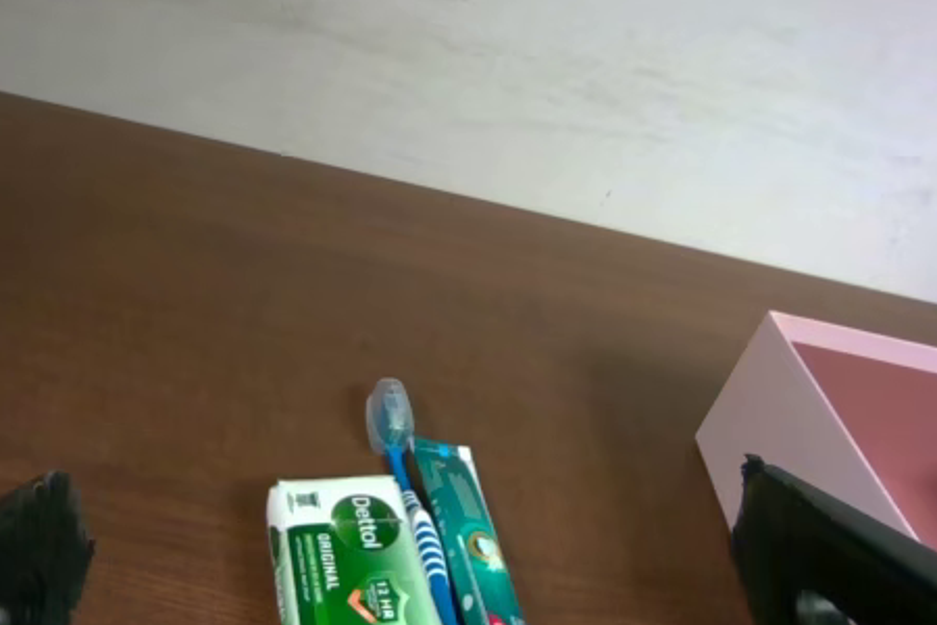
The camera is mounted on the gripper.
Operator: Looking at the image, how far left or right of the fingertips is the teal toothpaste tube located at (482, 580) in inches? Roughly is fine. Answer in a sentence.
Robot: That's 1 inch to the right.
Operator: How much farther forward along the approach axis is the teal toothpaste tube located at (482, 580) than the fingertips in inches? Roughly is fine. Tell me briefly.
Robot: 4 inches ahead.
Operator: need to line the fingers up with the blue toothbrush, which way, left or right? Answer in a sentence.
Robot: For the blue toothbrush, it's left.
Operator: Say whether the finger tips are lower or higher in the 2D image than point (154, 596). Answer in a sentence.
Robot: The finger tips are higher in the 2D image.
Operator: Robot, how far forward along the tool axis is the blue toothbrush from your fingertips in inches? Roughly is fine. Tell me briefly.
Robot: Approx. 8 inches.
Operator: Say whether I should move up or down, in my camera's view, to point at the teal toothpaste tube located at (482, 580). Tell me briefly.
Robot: Down, toward the teal toothpaste tube located at (482, 580).
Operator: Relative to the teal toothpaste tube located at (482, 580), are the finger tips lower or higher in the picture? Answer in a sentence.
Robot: In the picture, the finger tips appear higher than the teal toothpaste tube located at (482, 580).
